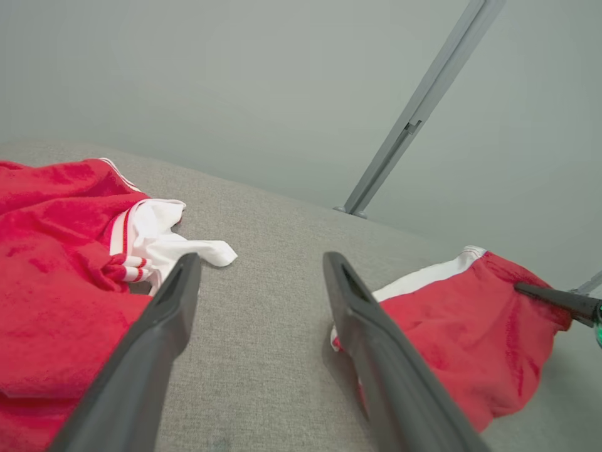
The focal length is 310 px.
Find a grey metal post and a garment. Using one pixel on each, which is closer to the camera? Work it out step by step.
Grey metal post: at (477, 17), depth ≈ 57.2 cm
Garment: at (480, 330), depth ≈ 29.6 cm
Comparison: 29.6 < 57.2
Closer to the camera: garment
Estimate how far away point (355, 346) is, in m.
0.077
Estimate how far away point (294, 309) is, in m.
0.275
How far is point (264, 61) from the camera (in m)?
0.582
